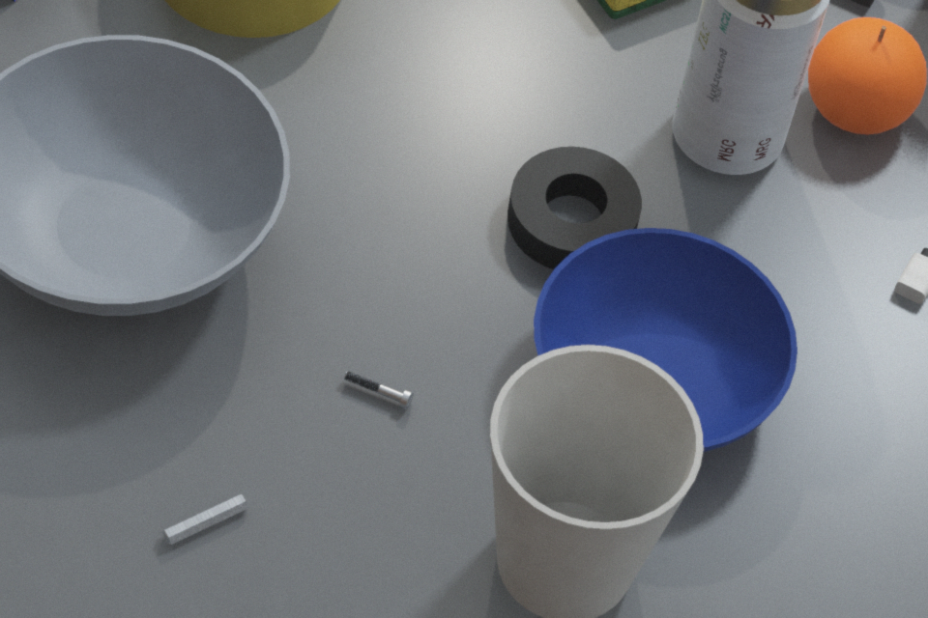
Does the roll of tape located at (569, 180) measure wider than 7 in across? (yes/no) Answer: No.
